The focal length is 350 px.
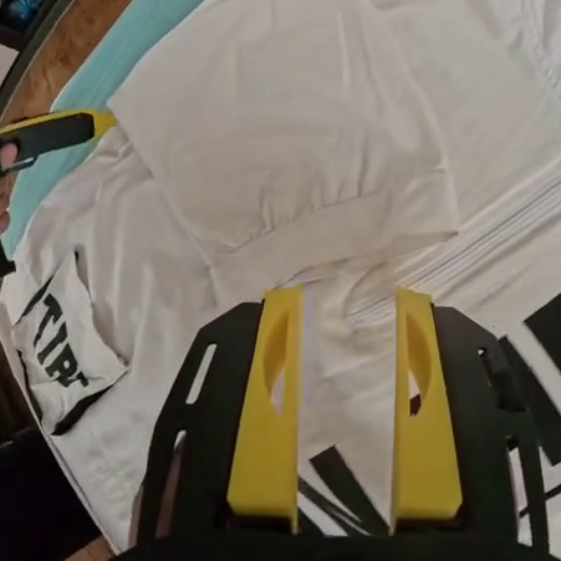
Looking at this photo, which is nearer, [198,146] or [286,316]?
[286,316]

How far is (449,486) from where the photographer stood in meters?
0.054

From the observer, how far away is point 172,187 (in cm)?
26.8

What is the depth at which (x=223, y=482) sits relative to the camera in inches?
2.45

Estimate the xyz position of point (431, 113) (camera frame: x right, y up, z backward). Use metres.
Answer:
(0.090, 0.105, -0.189)

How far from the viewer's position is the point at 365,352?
0.203 m

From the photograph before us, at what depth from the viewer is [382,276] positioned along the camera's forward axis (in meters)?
0.201

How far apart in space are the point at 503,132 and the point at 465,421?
185 mm

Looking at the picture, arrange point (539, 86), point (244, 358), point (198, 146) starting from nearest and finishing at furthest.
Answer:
1. point (244, 358)
2. point (539, 86)
3. point (198, 146)

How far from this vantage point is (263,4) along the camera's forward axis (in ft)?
0.803

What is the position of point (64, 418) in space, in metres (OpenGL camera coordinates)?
(-0.228, -0.136, -0.310)

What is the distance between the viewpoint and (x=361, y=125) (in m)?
0.207

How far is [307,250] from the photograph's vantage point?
0.719ft

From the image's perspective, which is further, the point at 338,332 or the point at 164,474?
the point at 338,332

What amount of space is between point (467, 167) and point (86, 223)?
327 mm

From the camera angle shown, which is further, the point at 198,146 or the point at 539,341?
the point at 198,146

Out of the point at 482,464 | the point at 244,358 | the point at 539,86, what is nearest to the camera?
the point at 482,464

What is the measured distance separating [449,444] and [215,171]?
237 millimetres

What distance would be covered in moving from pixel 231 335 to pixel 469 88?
0.205 meters

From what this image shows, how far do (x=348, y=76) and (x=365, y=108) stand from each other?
0.029 meters

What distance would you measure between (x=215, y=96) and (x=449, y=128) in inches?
7.03

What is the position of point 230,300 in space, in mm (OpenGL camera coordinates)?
(-35, -13, -241)

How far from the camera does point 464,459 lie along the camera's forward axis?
0.058 meters
